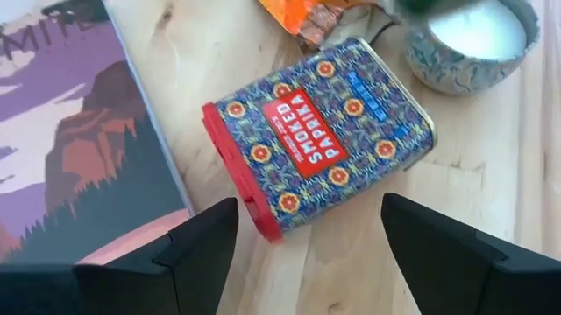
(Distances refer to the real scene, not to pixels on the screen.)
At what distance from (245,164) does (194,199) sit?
0.188 feet

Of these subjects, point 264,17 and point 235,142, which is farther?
point 264,17

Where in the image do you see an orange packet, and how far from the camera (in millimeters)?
[306,17], 169 millimeters

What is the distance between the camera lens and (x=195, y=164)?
15.9 centimetres

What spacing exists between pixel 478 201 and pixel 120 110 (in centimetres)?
20.4

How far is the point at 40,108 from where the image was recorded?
0.541ft

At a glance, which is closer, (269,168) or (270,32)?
(269,168)

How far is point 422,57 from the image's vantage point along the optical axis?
15.4 centimetres

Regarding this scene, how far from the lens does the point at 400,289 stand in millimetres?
136

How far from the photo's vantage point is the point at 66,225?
0.460 feet

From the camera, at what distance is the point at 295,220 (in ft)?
0.345

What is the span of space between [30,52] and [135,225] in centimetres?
14.0

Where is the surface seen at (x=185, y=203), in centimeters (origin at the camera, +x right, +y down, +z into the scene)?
(-4.9, 2.2, 14.1)

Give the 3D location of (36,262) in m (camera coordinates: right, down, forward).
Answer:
(-0.118, 0.049, 0.134)

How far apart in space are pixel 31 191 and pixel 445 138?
0.746 feet

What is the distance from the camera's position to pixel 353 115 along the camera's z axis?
11.8 cm

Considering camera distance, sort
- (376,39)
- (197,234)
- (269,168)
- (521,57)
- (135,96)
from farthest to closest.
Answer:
(376,39), (135,96), (521,57), (269,168), (197,234)

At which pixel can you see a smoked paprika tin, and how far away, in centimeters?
(320, 143), 11.5 centimeters

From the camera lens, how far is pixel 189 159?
16.0 centimetres
